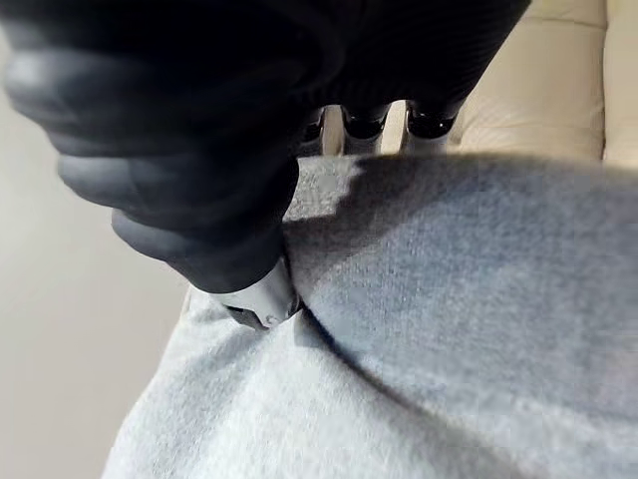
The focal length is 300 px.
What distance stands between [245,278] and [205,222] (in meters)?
0.03

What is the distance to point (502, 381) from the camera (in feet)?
0.27

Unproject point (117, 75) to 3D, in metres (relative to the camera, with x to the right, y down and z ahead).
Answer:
(-0.026, -0.024, 0.041)

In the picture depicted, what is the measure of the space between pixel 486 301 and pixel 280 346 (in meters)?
0.07

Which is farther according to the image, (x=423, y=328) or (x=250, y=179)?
(x=423, y=328)

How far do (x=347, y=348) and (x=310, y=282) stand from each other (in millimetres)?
24

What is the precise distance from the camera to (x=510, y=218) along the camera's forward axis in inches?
3.59

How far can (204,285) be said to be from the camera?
8.5 centimetres

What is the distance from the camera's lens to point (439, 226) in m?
0.09

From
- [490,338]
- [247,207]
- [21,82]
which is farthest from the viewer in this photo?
[490,338]

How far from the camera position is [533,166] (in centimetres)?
8.8

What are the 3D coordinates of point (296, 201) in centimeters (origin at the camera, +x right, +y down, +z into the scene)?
(-0.5, -1.7, 10.1)

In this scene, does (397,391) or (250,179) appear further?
(397,391)

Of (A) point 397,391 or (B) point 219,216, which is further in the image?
(A) point 397,391

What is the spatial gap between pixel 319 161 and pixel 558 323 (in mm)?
85

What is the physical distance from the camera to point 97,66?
0.04 metres

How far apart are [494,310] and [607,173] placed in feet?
0.15

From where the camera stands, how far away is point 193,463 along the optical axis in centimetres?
9.6

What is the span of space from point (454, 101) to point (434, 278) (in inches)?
2.08

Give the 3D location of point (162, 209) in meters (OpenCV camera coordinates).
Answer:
(-0.028, -0.008, 0.057)

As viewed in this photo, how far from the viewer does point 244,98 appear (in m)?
0.05

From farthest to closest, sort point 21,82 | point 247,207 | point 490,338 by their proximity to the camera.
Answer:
point 490,338
point 247,207
point 21,82

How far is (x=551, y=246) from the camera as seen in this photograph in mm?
87
